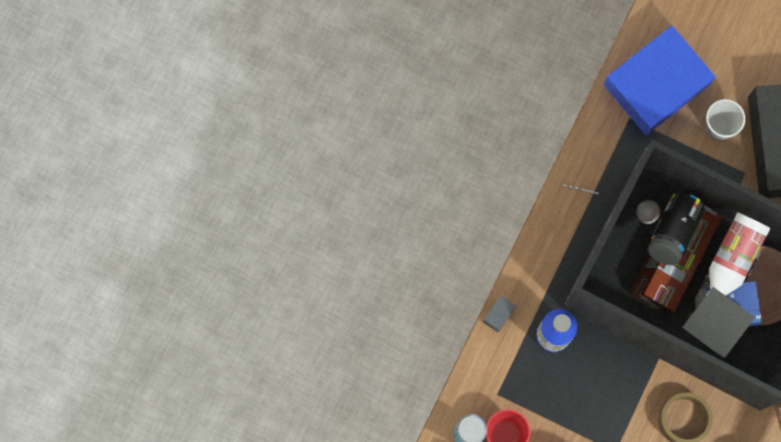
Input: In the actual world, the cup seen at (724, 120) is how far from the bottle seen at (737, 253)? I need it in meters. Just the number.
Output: 0.34
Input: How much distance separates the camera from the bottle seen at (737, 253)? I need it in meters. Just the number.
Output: 3.45
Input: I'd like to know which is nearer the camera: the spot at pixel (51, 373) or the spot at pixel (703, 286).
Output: spot at pixel (703, 286)
